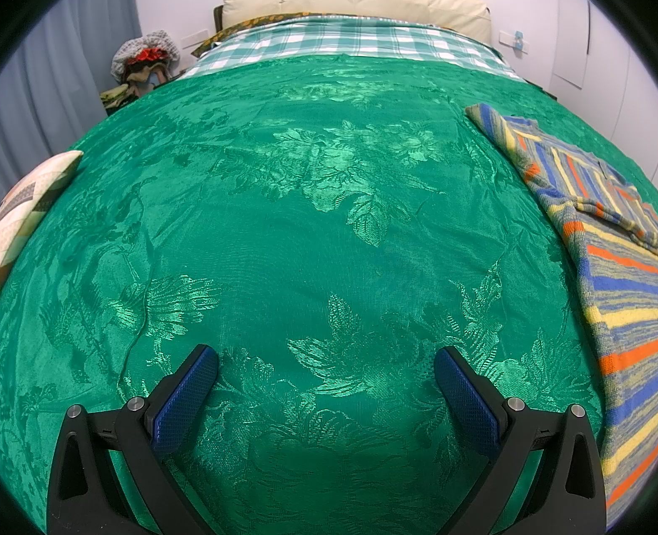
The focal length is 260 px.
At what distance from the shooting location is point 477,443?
63 millimetres

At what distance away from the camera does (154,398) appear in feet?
0.216

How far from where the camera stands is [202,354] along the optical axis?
0.101 metres

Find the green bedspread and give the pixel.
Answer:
[312, 231]

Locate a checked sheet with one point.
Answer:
(353, 39)

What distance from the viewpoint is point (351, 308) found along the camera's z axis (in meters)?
0.132

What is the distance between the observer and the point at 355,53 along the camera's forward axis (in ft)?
2.354

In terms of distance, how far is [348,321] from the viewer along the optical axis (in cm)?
12.9
